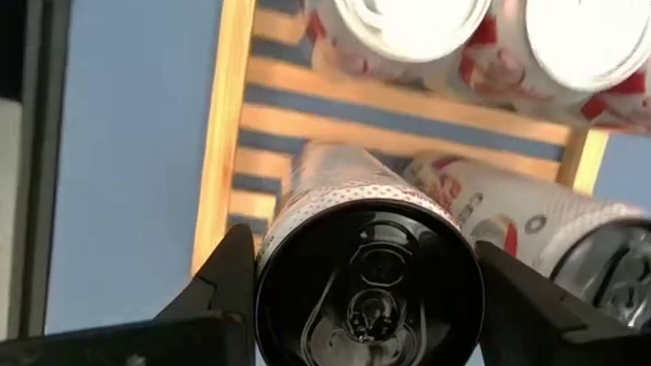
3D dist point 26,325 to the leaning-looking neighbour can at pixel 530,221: 293 millimetres
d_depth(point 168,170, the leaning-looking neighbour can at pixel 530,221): 115 millimetres
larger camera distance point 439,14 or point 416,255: Point 439,14
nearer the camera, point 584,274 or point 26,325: Point 584,274
